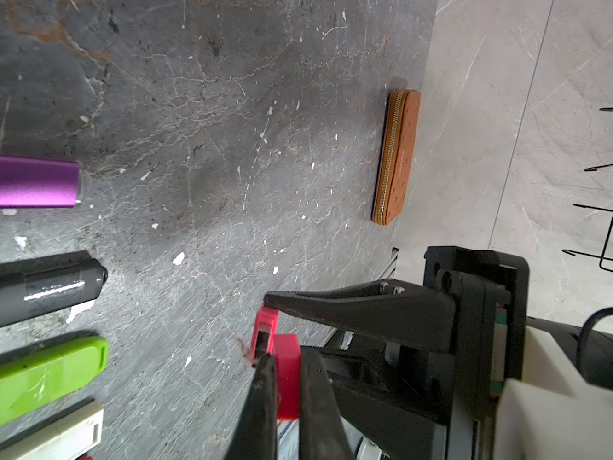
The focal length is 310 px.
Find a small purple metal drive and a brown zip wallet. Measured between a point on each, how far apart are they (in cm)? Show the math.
Small purple metal drive: pixel (10, 182), depth ≈ 10.3 cm
Brown zip wallet: pixel (402, 114), depth ≈ 43.7 cm
Gap across the image ≈ 27.5 cm
Depth gap = 43.7 − 10.3 = 33.4 cm
Straight-line distance = √(gap across the image² + depth gap²) = √(27.5² + 33.4²) = 43.3 cm
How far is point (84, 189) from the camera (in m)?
0.128
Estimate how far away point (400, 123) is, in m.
0.441
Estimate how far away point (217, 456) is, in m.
0.260
